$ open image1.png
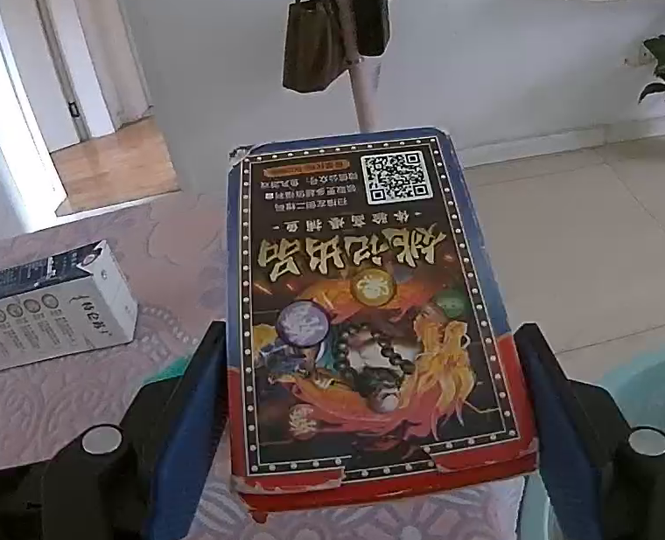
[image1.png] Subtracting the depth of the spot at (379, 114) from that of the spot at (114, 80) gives 4 feet.
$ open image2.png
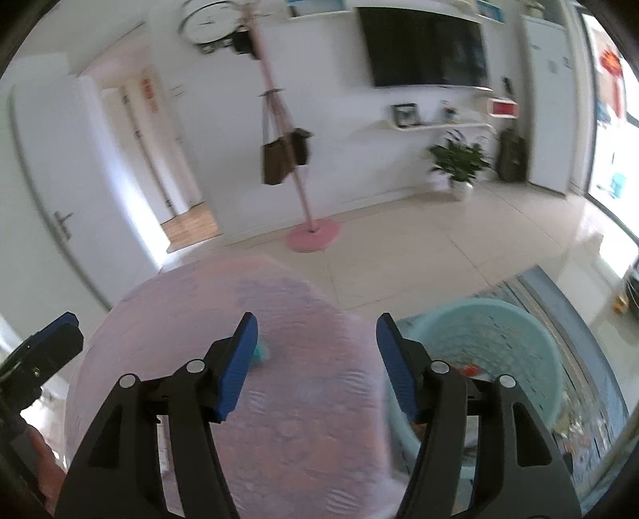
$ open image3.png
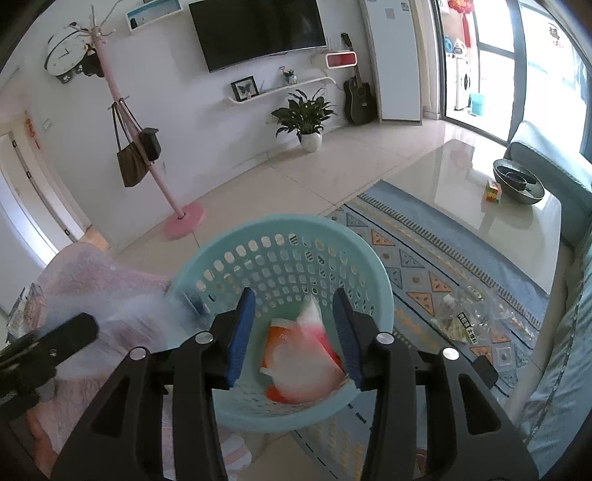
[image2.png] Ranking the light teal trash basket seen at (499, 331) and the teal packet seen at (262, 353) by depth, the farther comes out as the light teal trash basket.
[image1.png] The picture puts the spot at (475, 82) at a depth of 5 feet.
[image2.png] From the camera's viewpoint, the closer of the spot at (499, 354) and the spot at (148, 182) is the spot at (499, 354).
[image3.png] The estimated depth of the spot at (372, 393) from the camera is 1 foot.
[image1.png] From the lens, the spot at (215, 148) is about 6 feet away.
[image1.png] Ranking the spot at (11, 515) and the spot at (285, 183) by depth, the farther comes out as the spot at (285, 183).
